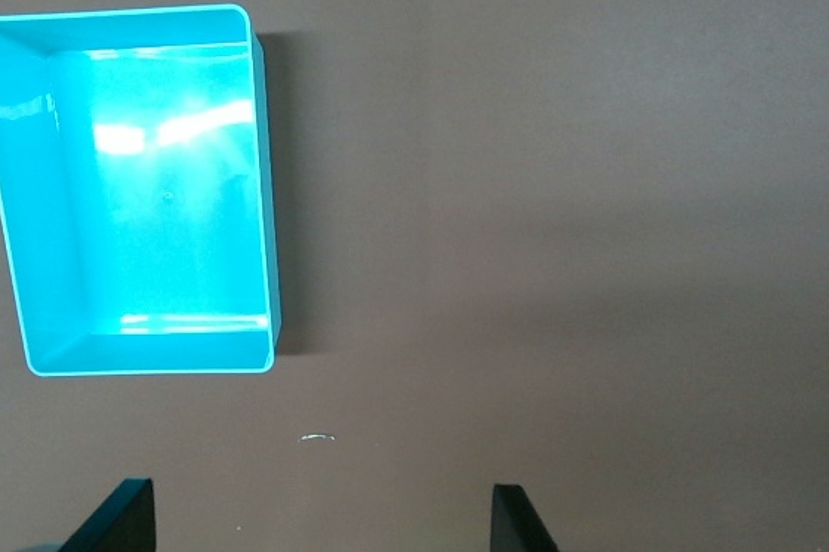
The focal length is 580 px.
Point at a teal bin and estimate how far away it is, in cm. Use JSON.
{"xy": [126, 116], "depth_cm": 58.7}
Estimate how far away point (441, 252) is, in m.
0.608
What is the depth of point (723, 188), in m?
0.584
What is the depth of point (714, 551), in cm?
68.4
